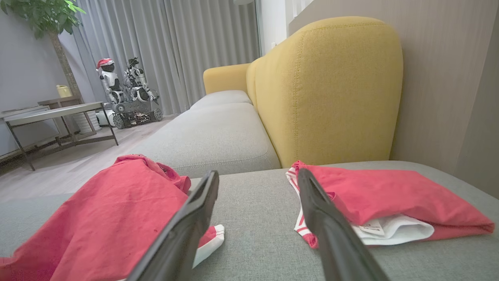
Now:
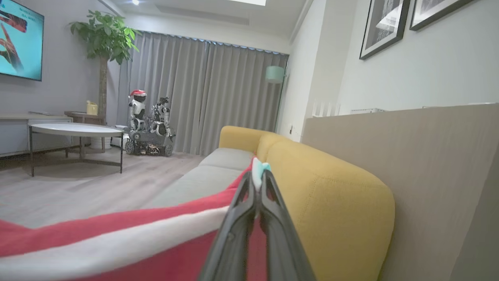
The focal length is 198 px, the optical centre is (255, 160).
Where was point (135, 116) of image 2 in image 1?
[111, 89]
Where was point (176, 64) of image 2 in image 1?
[131, 17]
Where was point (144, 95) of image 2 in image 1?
[112, 63]
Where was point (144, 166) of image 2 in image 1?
[139, 134]
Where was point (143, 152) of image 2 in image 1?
[133, 123]
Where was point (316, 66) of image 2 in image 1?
out of view
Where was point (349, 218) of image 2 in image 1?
[350, 69]
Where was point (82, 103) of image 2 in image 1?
[52, 89]
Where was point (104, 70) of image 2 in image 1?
[58, 46]
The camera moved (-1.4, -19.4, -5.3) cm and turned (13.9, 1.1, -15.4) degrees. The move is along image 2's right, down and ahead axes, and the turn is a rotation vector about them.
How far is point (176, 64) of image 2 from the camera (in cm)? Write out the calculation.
Same point in image 1: (131, 17)
Lens distortion: too large to triangulate
Depth by eye ≈ 351.4 cm
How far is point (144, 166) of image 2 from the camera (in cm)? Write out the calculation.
Same point in image 1: (139, 134)
Lens distortion: small
Without the rotation = (139, 134) rotated by (-13.9, -1.1, 15.4) degrees = (141, 151)
Disparity in y = 151 - 166 = -15 px
Pixels from centre = 151 - 160 = -9 px
Depth = (focal length · move down - pixels from centre · move ahead) / disparity = (198 · (-19.4) - (-9) · (-5.3)) / (-15) = (-3841.2 - 47.7) / (-15) = -3888.9 / (-15) = 259.3 cm
